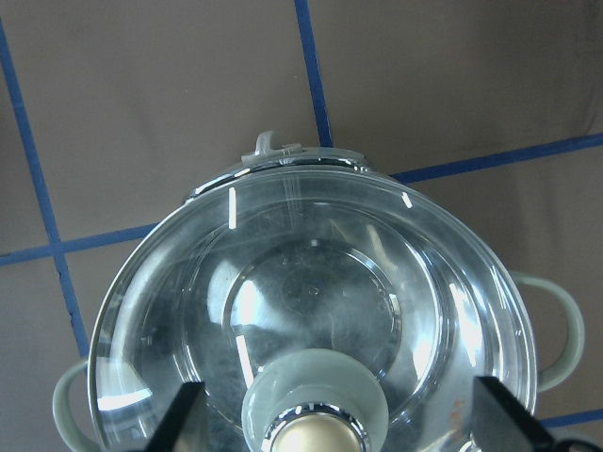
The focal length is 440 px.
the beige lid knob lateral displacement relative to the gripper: left 0.8 cm
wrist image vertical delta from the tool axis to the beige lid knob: down 2.6 cm
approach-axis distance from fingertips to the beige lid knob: 1.5 cm
